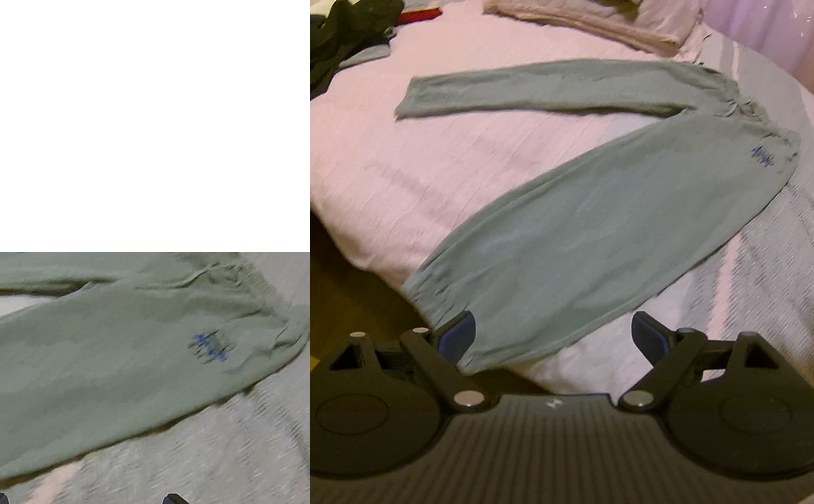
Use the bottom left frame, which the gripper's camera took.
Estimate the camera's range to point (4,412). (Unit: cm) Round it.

Maybe 36 cm.

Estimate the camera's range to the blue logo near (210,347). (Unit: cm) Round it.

Maybe 46 cm.

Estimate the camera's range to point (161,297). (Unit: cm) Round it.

Maybe 50 cm.

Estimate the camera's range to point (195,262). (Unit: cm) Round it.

Maybe 59 cm.

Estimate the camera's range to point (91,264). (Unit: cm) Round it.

Maybe 54 cm.

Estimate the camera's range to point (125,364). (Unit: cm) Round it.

Maybe 43 cm.

